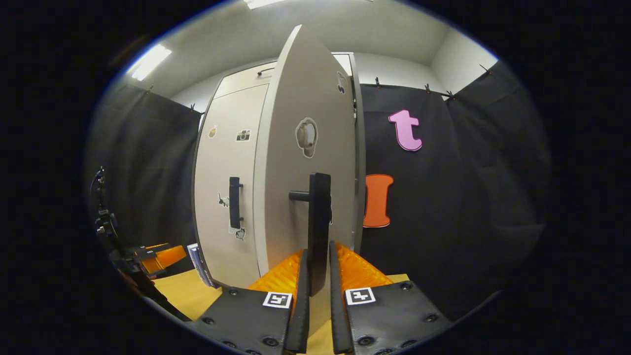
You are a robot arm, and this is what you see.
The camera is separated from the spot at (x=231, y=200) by 34.3 cm.
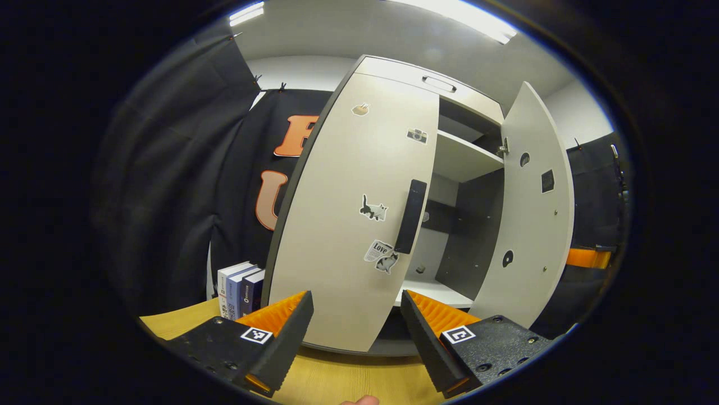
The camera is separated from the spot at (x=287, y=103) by 89.1 cm.
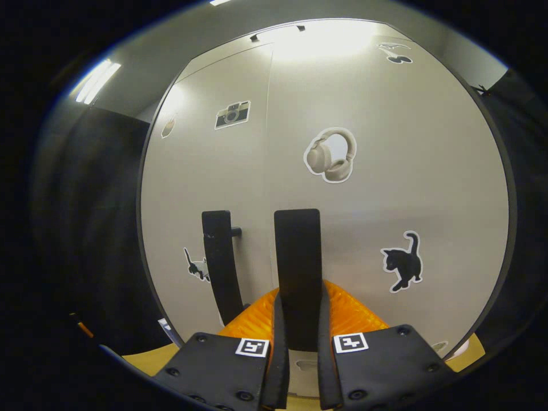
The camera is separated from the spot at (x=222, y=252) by 14.5 cm.
